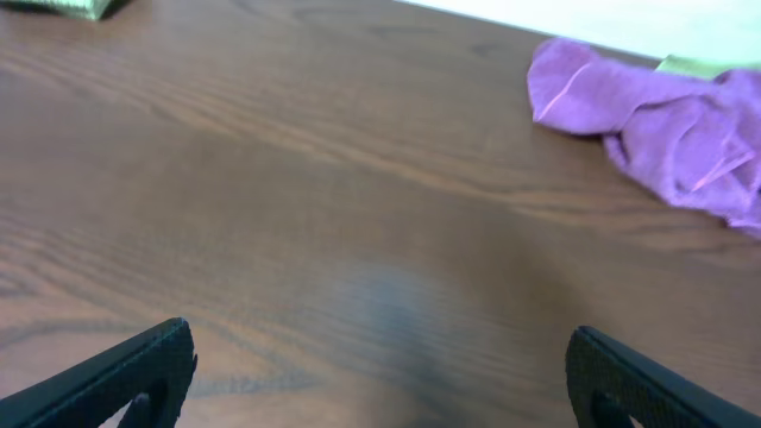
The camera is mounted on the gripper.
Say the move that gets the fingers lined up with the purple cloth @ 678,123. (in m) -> Just 0.261 m right and 0.004 m up.
